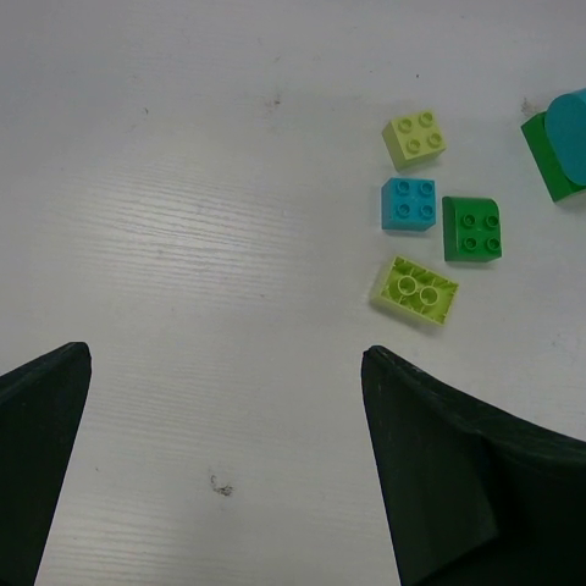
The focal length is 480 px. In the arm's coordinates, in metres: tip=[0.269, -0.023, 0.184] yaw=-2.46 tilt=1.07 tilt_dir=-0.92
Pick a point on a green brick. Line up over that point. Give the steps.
Green brick: pixel (559, 186)
Where the gripper would land: (213, 374)
Error right in the picture ≈ 0.243 m
Error up in the picture ≈ 0.133 m
Picture right, in the arm's axes = (cos(yaw), sin(yaw)) = (cos(-2.46), sin(-2.46)) = (-0.777, -0.630)
Picture up, in the arm's axes = (-sin(yaw), cos(yaw)) = (0.630, -0.777)
Move = error right × picture right + error up × picture up = 0.243 × (-0.777, -0.630) + 0.133 × (0.630, -0.777) = (-0.105, -0.256) m
Goal = tip + move = (0.269, -0.023) + (-0.105, -0.256) = (0.164, -0.279) m
Distance to move = √((-0.105)² + (-0.256)²) = 0.277 m
Lined up already (within 0.02 m)? 0.277 ≥ 0.02, so no
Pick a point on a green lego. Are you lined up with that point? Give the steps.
Green lego: pixel (408, 287)
Where the gripper would land: (213, 374)
Error right in the picture ≈ 0.128 m
Error up in the picture ≈ 0.058 m
Picture right, in the arm's axes = (cos(yaw), sin(yaw)) = (cos(-2.46), sin(-2.46)) = (-0.777, -0.630)
Picture up, in the arm's axes = (-sin(yaw), cos(yaw)) = (0.630, -0.777)
Move = error right × picture right + error up × picture up = 0.128 × (-0.777, -0.630) + 0.058 × (0.630, -0.777) = (-0.063, -0.126) m
Goal = tip + move = (0.269, -0.023) + (-0.063, -0.126) = (0.206, -0.149) m
Distance to move = √((-0.063)² + (-0.126)²) = 0.141 m
Lined up (within 0.02 m)? 0.141 ≥ 0.02, so no
